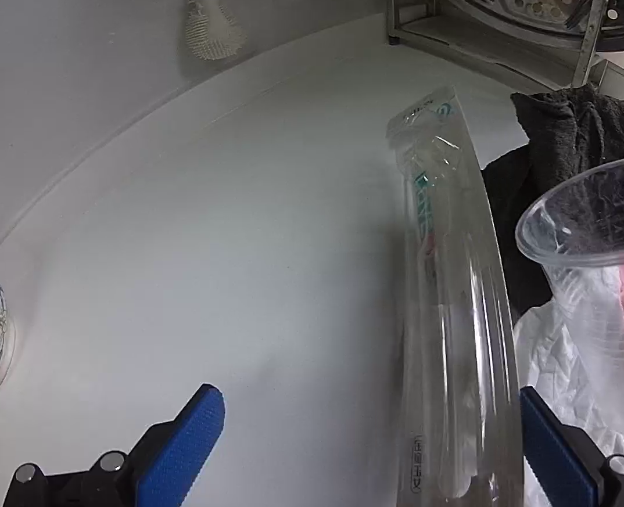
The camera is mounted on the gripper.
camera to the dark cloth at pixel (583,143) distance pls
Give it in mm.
around 123 mm
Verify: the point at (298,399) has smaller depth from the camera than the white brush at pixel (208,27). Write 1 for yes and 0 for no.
1
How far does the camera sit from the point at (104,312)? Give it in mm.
around 202 mm
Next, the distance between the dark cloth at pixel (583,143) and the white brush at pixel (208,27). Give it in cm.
around 27.3 cm
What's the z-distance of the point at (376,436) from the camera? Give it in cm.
around 13.3 cm
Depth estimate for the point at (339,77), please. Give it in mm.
around 313 mm
